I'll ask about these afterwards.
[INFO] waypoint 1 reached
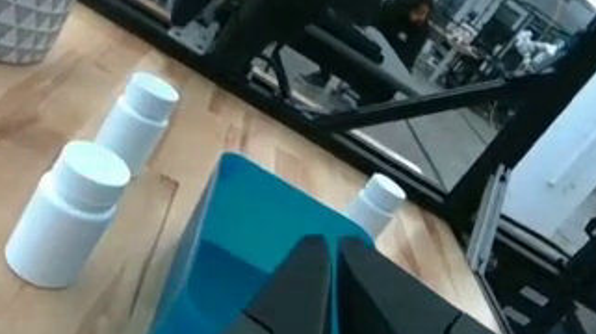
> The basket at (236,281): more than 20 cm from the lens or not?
yes
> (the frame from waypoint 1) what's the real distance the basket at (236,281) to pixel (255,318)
~37.1 cm
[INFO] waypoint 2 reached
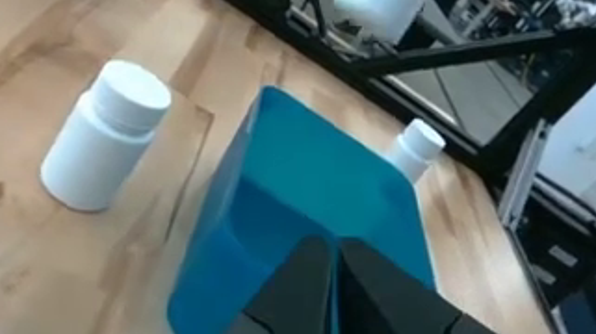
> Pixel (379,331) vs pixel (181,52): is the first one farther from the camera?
no
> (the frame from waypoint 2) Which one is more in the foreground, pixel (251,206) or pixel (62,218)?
pixel (62,218)
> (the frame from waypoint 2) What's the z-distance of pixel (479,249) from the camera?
~64.2 cm
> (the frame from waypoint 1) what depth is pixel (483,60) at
~450.5 cm
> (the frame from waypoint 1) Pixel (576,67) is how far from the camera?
~75.5 cm
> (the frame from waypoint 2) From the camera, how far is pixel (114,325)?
~27.3 cm
